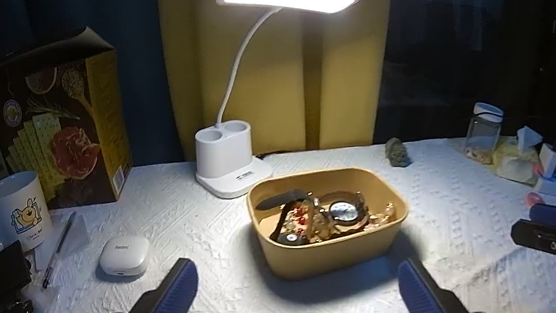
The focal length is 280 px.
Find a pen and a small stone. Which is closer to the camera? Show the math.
Pen: pixel (57, 250), depth ≈ 25.7 cm
Small stone: pixel (398, 150), depth ≈ 46.1 cm
Depths: 25.7 < 46.1
Closer to the camera: pen
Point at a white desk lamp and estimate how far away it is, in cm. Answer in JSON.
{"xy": [234, 165], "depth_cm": 41.9}
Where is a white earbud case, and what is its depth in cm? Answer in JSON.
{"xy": [124, 252], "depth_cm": 25.3}
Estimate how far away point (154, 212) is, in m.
0.348
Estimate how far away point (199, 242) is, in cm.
30.9
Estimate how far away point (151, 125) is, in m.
0.447
